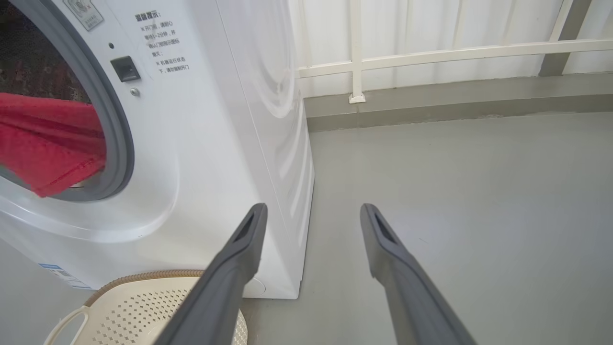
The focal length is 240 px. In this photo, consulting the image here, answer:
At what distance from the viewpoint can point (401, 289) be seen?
6.9 centimetres

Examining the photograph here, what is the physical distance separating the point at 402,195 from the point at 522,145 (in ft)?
1.614

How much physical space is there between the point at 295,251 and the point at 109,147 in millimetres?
334

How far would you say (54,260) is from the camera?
0.476 m

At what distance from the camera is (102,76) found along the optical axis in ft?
0.763

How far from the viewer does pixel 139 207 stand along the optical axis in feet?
1.166

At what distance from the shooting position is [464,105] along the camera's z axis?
0.932m

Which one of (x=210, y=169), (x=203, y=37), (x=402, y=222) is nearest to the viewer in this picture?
(x=203, y=37)

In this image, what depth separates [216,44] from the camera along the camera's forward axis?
0.207 m

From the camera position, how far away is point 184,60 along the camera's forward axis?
7.71 inches

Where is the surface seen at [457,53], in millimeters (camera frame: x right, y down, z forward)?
(626, -572, 941)

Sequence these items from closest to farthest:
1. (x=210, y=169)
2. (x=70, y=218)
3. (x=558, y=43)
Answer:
(x=210, y=169), (x=70, y=218), (x=558, y=43)

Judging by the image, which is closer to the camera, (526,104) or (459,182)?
(459,182)

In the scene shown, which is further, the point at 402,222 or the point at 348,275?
the point at 402,222

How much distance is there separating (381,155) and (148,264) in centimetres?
76.2

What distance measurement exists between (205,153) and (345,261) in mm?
415

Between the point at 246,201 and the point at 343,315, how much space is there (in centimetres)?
32.2

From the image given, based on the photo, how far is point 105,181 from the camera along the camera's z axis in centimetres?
32.5

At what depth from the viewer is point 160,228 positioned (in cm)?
35.4

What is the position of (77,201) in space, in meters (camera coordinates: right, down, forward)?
(-0.366, 0.014, 0.367)

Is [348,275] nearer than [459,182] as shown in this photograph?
Yes

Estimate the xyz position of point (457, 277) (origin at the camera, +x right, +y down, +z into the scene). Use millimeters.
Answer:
(318, 178, 481)

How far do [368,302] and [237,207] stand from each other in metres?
0.342
